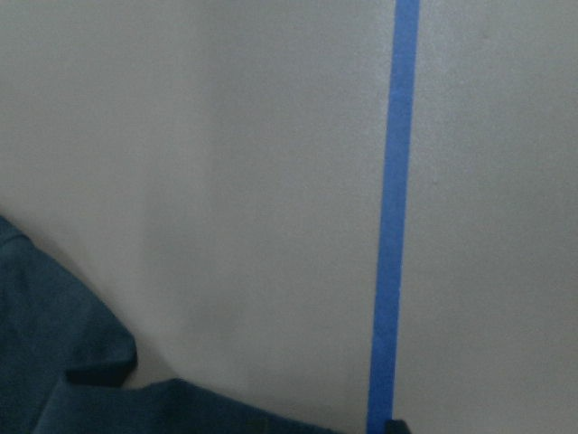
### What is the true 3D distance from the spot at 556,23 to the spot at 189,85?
Roughly 16.2 centimeters

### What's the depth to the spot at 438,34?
Roughly 18.1 centimeters

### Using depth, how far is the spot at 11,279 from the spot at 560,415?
Roughly 23.9 centimeters

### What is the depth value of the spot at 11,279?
Roughly 19.1 centimeters

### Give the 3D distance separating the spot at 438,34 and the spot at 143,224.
Roughly 15.6 centimeters

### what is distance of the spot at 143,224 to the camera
Roughly 19.1 centimeters

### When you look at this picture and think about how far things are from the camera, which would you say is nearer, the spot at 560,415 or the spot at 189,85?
The spot at 560,415

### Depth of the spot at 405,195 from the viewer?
Roughly 17.7 centimeters

